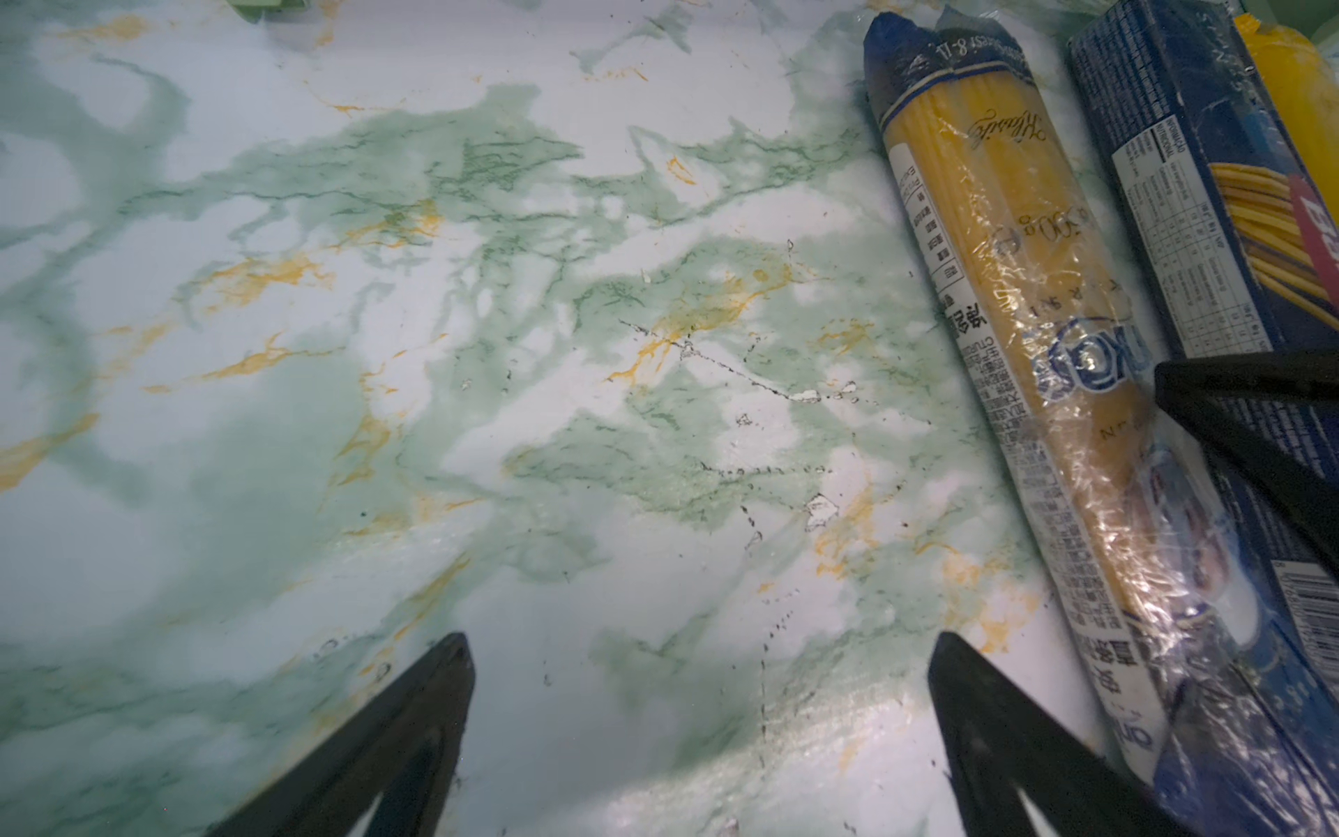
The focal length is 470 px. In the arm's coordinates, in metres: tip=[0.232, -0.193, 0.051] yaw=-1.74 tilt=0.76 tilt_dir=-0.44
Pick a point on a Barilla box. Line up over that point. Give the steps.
Barilla box: at (1229, 219)
Spot straight below the gripper: (658, 617)
Offset right in the picture ≈ 0.216 m
Offset up in the picture ≈ 0.128 m
Picture right, in the arm's axes = (cos(yaw), sin(yaw)) = (cos(-1.74), sin(-1.74)) = (-0.168, -0.986)
Picture up, in the arm's axes = (-sin(yaw), cos(yaw)) = (0.986, -0.168)
Move = offset right × picture right + offset up × picture up = 0.216 × (-0.168, -0.986) + 0.128 × (0.986, -0.168) = (0.090, -0.234) m
New position = tip + move = (0.232, -0.193) + (0.090, -0.234) = (0.322, -0.427) m
Length of the move = √(0.090² + (-0.234)²) = 0.251 m
Already lined up (within 0.02 m)? 0.251 ≥ 0.02, so no
